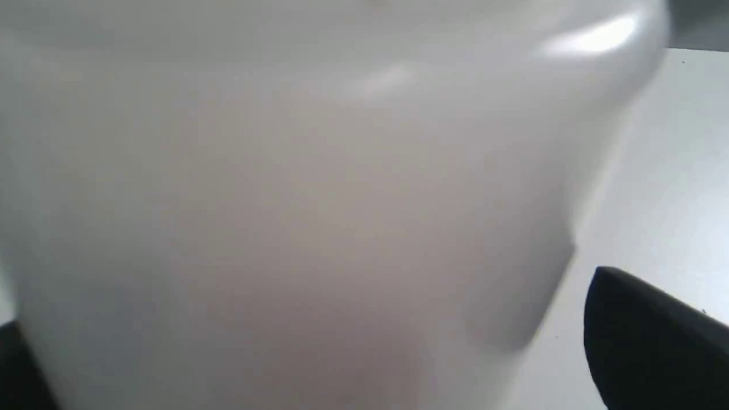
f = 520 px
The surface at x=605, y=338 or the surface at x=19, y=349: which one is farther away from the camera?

the surface at x=605, y=338

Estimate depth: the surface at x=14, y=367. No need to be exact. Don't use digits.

three inches

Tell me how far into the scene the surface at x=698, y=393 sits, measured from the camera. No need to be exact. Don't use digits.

three inches

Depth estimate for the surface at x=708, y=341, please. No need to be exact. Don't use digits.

three inches

